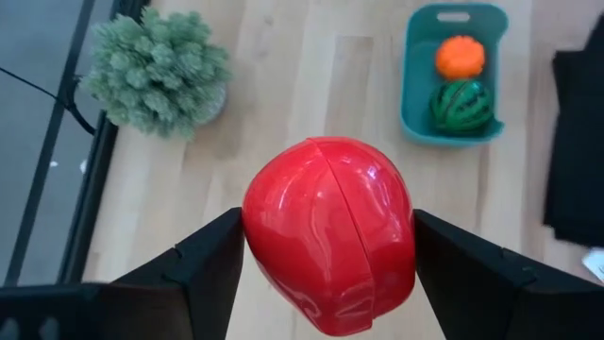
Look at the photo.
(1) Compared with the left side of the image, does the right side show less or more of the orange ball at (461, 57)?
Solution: More.
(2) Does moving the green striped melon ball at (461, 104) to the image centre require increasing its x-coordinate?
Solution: No.
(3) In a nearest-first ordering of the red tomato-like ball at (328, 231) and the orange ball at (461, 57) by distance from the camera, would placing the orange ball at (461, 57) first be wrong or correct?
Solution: Wrong.
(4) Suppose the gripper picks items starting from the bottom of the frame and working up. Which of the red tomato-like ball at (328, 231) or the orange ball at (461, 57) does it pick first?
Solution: The red tomato-like ball.
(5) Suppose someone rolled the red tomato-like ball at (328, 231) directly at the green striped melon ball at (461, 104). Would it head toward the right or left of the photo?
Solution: Right.
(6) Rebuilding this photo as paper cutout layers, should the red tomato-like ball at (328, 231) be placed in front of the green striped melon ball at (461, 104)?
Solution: Yes.
